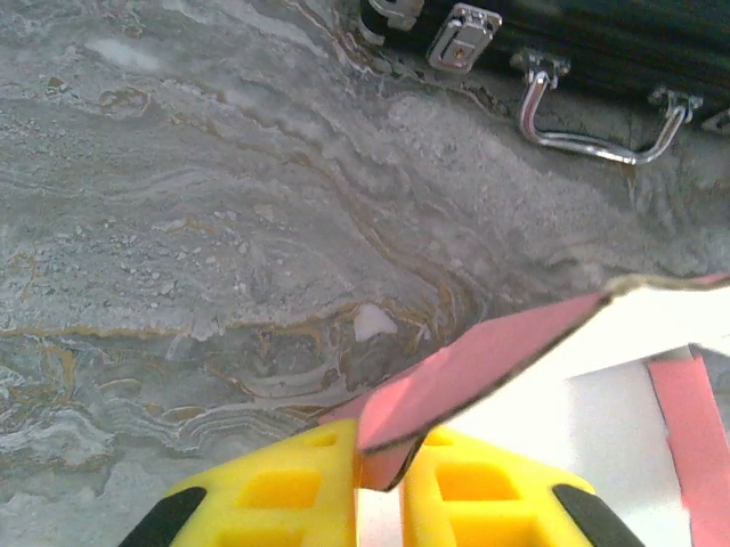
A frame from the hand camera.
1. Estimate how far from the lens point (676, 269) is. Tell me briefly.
About 28 cm.
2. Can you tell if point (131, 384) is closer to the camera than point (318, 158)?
yes
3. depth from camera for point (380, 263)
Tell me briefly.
It's roughly 23 cm from the lens.
